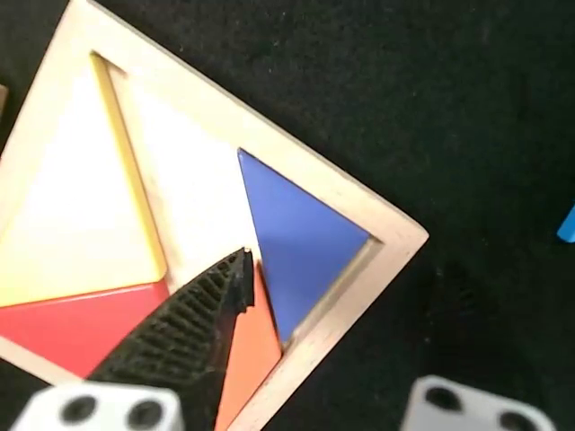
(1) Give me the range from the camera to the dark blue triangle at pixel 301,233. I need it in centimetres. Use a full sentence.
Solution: The dark blue triangle at pixel 301,233 lies at roughly 13.5 cm from the camera.
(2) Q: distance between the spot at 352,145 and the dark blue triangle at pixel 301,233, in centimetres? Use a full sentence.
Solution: Measured point to point, the spot at 352,145 and the dark blue triangle at pixel 301,233 are 3.3 cm apart.
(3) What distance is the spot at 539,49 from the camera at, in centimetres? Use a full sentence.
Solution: The z-distance from the camera to the spot at 539,49 is 11.8 cm.
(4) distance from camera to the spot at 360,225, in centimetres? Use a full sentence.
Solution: From where the picture was taken, the spot at 360,225 is about 13.1 cm away.
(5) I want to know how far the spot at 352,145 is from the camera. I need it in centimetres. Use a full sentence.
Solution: In camera coordinates, the spot at 352,145 has a depth of 12.8 cm.
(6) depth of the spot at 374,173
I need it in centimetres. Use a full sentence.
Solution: The image puts the spot at 374,173 at a depth of 13.1 cm.
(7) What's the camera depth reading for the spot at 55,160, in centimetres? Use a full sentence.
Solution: Relative to the camera, the spot at 55,160 sits at a depth of 12.5 cm.
